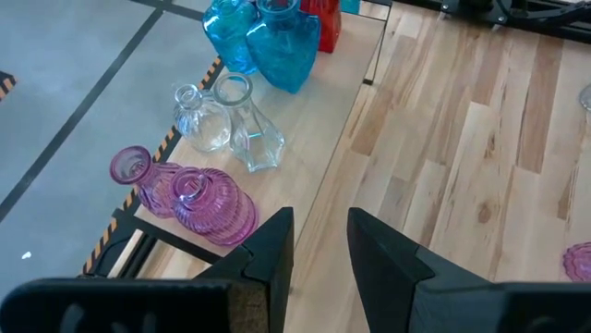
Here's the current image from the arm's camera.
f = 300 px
Moving straight at a fixed speed, which of the ribbed pink vase at (x=214, y=207) or the red vase at (x=331, y=22) would take the camera fewer seconds to touch?
Answer:
the ribbed pink vase
For an observer opposite the camera and looking at it, does the red vase at (x=331, y=22) appear to the right of the ribbed pink vase at (x=214, y=207)?
Answer:
no
If the ribbed pink vase at (x=214, y=207) gets picked up only if it is not closer to the camera than the red vase at (x=331, y=22), does the ribbed pink vase at (x=214, y=207) get picked up?
Answer:
no
Seen from the camera, does reaching the red vase at (x=331, y=22) from its left put the hand between the ribbed pink vase at (x=214, y=207) and the red vase at (x=331, y=22)?
Answer:
yes
